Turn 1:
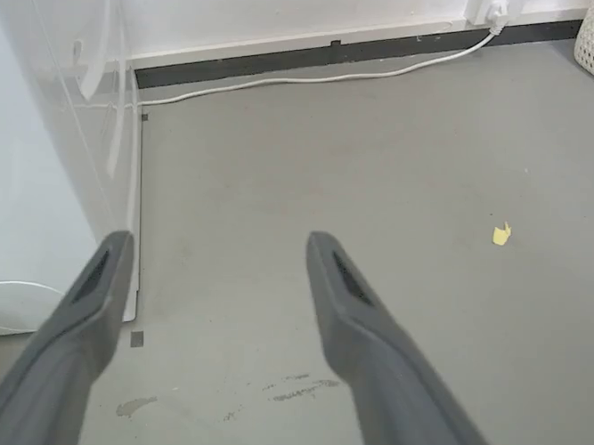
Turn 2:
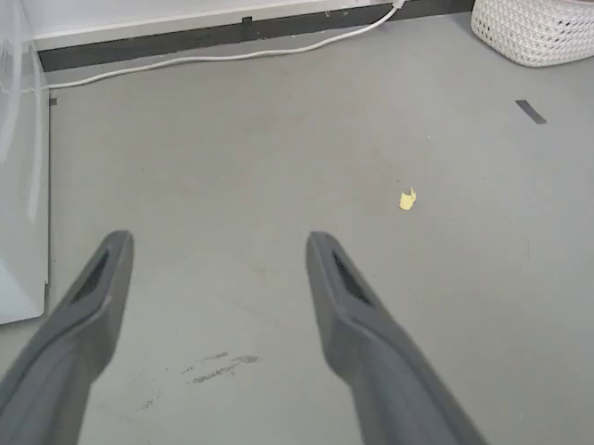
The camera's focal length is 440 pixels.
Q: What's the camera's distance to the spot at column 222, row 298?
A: 0.533 metres.
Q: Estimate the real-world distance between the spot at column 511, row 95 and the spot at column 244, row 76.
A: Best guess: 0.482 metres.
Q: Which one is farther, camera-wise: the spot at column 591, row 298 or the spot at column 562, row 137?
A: That would be the spot at column 562, row 137.
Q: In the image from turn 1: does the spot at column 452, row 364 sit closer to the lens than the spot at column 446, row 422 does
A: No.
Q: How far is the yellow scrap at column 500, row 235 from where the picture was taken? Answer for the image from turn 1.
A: Approximately 0.670 metres.
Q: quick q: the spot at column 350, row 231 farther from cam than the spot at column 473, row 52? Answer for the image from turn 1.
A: No.
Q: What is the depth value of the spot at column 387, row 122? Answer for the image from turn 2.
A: Approximately 0.776 metres.
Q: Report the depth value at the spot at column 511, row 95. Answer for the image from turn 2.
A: Estimated at 0.864 metres.
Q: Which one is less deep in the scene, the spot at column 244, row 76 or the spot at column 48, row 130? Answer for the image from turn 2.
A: Should be the spot at column 48, row 130.
